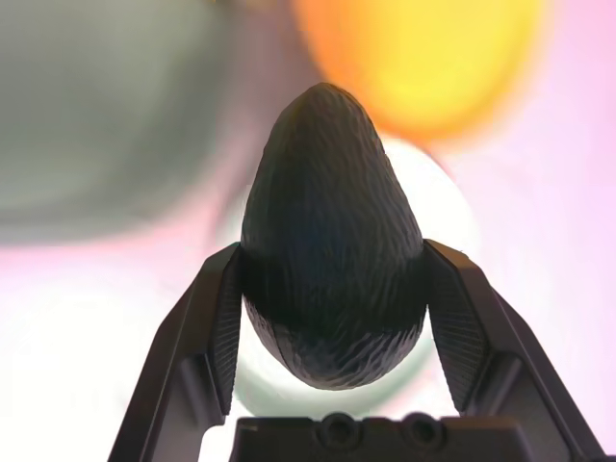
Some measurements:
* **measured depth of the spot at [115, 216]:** 7.5 inches
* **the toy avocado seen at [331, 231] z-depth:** 3.9 inches
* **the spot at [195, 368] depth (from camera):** 3.1 inches
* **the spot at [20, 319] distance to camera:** 7.3 inches
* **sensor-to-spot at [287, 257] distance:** 4.0 inches
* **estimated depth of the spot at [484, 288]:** 3.7 inches
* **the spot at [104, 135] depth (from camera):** 7.0 inches
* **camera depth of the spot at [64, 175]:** 6.9 inches
